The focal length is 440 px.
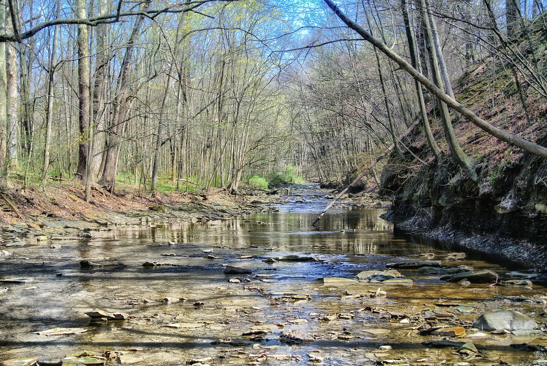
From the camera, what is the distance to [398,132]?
20.6 metres

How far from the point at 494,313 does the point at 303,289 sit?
2988mm

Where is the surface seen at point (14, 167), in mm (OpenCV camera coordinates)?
(-8676, -522, 14703)

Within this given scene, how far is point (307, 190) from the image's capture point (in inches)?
1869

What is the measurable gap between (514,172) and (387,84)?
11.2 meters

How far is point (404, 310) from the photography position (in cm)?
586

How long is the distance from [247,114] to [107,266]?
21643mm

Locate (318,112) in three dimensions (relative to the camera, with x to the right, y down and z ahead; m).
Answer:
(2.91, -4.57, 28.58)

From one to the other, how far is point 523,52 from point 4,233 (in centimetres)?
1603

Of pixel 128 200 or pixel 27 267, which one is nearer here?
pixel 27 267

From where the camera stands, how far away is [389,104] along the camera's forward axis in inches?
779

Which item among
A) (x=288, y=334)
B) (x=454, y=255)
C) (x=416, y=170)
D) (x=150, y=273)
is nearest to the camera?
(x=288, y=334)

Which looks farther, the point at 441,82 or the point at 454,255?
the point at 441,82

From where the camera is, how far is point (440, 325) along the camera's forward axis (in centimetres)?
518

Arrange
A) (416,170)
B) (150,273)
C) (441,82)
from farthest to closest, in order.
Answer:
1. (416,170)
2. (441,82)
3. (150,273)

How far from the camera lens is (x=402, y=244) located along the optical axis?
12.7 m

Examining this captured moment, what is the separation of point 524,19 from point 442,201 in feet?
21.3

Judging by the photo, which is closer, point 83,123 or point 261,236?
point 261,236

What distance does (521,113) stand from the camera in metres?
11.8

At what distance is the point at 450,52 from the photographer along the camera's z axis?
19.7 meters

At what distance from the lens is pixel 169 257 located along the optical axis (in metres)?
10.5

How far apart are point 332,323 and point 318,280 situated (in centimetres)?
267

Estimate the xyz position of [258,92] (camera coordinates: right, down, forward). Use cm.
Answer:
(-108, -639, 3119)
